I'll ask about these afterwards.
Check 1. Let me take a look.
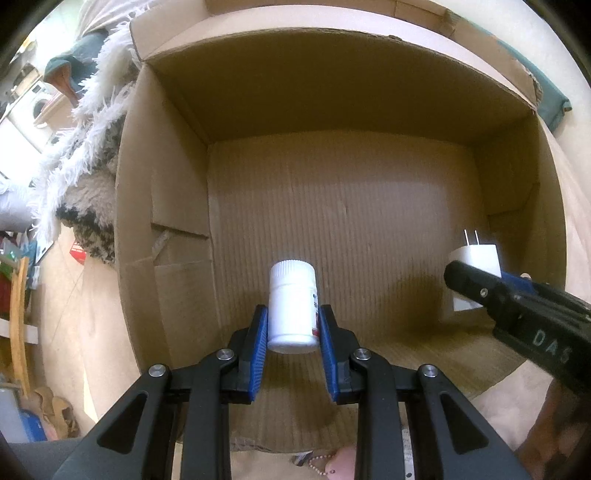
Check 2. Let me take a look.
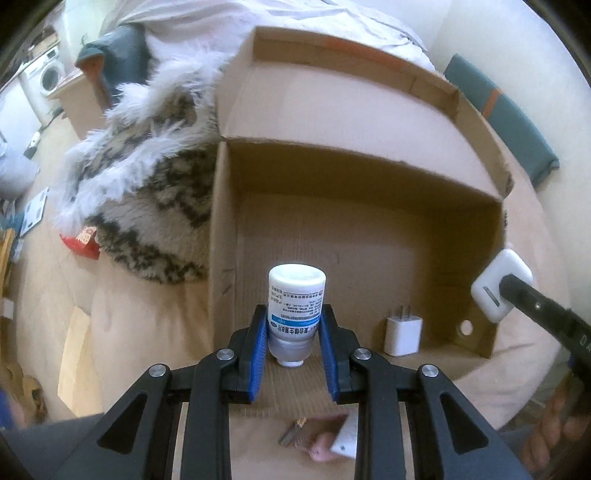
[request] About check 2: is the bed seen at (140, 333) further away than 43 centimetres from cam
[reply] no
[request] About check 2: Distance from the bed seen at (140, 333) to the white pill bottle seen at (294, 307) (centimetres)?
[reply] roughly 20.3 centimetres
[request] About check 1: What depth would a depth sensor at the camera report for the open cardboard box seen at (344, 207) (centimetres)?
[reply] Roughly 16.6 centimetres.
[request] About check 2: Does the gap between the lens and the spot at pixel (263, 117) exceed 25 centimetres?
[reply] no
